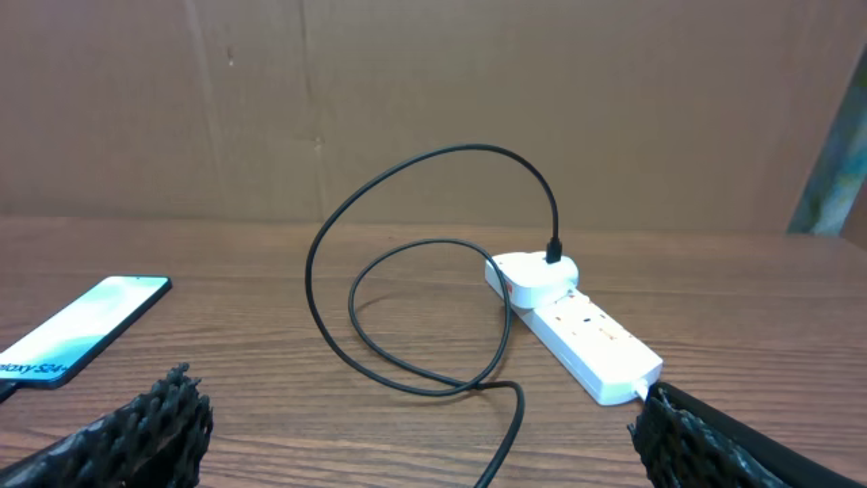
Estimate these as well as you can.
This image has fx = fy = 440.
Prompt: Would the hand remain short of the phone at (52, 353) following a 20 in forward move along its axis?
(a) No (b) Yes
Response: (a)

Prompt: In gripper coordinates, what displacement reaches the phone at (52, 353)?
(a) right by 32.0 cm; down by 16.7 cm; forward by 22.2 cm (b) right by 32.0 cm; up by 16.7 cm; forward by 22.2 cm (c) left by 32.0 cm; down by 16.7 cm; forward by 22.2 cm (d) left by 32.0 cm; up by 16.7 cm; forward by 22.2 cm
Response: (c)

